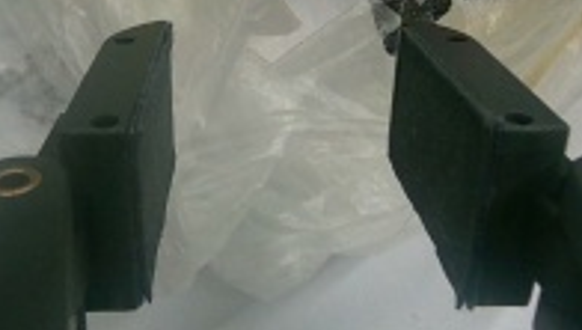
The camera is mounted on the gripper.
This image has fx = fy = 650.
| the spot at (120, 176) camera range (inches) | 3.0 |
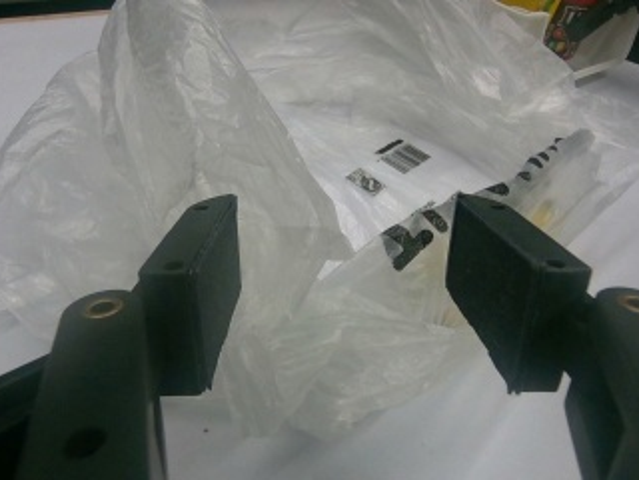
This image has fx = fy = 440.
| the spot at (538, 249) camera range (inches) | 3.2 |
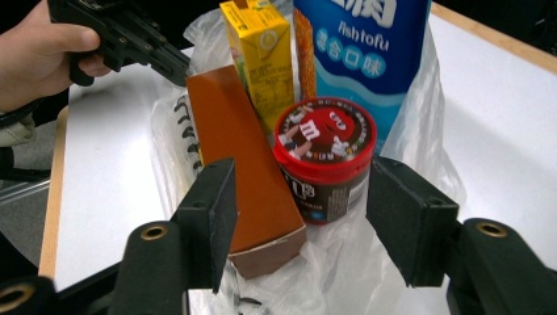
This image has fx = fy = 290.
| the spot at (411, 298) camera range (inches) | 7.2 |
